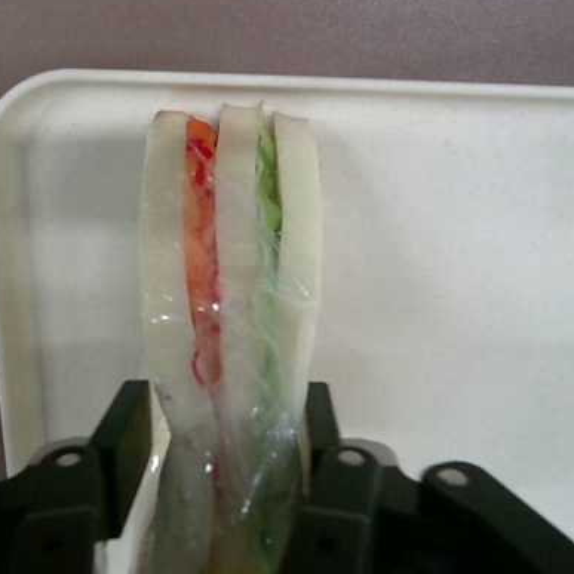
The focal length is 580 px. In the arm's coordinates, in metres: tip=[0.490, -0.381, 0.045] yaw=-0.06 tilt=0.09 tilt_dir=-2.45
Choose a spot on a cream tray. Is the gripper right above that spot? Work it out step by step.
Cream tray: at (534, 307)
Going straight down, the gripper lands at: (228, 409)
Gap right in the image ≈ 0.100 m
Gap up in the image ≈ 0.015 m
Image right, in the arm's axes = (cos(yaw), sin(yaw)) = (cos(-0.06), sin(-0.06)) = (0.998, -0.060)
Image up, in the arm's axes = (-sin(yaw), cos(yaw)) = (0.060, 0.998)
Move = gap right × image right + gap up × image up = 0.100 × (0.998, -0.060) + 0.015 × (0.060, 0.998) = (0.101, 0.009) m
Goal = tip + move = (0.490, -0.381) + (0.101, 0.009) = (0.591, -0.372) m
Distance to move = √(0.101² + 0.009²) = 0.101 m
Lined up (within 0.02 m)? 0.101 ≥ 0.02, so no
